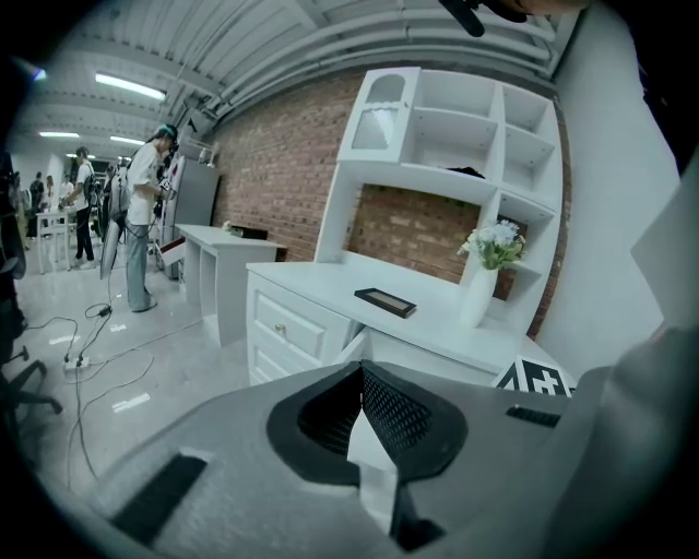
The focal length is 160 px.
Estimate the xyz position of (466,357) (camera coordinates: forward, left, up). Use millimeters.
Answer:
(270, -223, -154)

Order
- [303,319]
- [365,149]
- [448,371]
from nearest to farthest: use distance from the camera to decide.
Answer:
1. [448,371]
2. [303,319]
3. [365,149]

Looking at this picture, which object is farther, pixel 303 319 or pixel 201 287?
pixel 201 287

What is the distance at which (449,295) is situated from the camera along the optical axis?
2.395ft

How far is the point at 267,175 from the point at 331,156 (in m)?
0.70

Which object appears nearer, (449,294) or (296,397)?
(296,397)

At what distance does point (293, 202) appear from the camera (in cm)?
117.2

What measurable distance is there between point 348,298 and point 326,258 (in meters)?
0.47

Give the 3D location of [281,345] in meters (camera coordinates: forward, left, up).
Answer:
(0.446, 0.212, -0.195)

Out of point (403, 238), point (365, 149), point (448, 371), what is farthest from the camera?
point (403, 238)

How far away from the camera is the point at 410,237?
0.87 metres

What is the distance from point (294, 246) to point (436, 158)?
1085 millimetres

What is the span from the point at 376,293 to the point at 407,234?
0.54 m

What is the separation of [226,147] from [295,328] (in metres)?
2.78

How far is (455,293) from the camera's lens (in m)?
0.72

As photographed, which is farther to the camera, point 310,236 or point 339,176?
point 310,236

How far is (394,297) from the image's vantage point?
485mm

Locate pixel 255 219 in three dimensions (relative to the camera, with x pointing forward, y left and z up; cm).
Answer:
(137.9, 92.8, 56.4)

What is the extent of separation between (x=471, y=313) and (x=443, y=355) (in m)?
0.20

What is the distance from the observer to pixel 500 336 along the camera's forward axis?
14.90 inches

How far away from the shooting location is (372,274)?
0.82m

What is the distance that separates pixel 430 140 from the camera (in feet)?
2.24

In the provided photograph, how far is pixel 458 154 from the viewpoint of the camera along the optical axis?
653 mm
